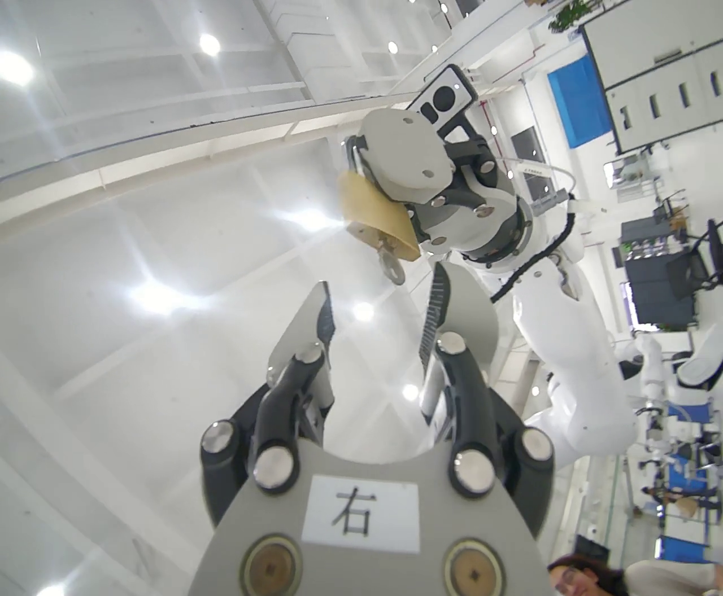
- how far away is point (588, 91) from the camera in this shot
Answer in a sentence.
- Along the camera's viewing axis, point (588, 91) is 144.0 centimetres out.
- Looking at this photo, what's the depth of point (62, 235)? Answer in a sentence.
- The camera's distance to point (62, 235) comes out to 197.3 centimetres.
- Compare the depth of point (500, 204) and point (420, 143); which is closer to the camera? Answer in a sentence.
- Between point (500, 204) and point (420, 143), the one that comes first in depth is point (420, 143).
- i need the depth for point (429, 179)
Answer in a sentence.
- Along the camera's viewing axis, point (429, 179) is 13.0 centimetres out.
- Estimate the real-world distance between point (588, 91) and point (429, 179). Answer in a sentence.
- distance from point (588, 91) to point (429, 179) is roughly 210.2 centimetres
